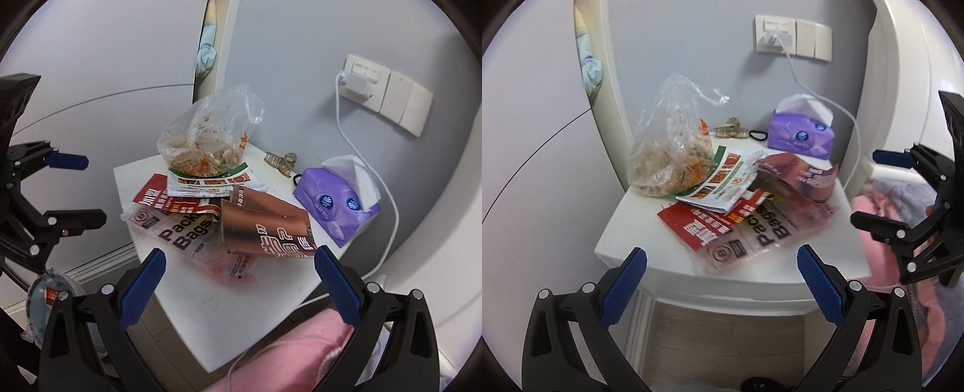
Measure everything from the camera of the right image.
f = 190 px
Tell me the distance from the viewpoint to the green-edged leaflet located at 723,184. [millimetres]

around 276 mm

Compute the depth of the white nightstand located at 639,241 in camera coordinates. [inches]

around 9.2 in

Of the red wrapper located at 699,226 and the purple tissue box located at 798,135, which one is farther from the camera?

the purple tissue box

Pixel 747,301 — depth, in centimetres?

around 30.1 cm

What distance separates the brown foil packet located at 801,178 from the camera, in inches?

around 10.4 in

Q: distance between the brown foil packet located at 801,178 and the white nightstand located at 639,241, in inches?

around 10.0 in

